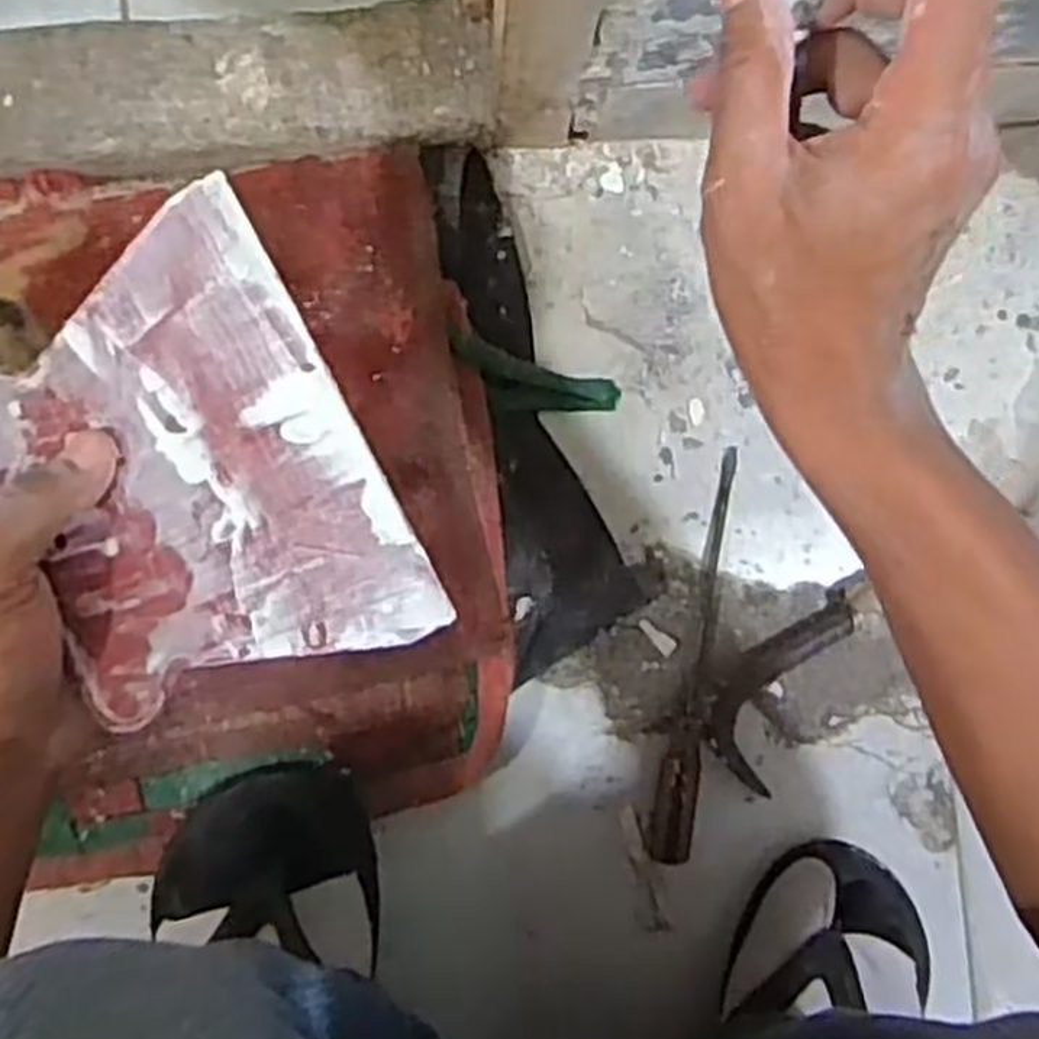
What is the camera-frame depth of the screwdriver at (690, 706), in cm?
59.5
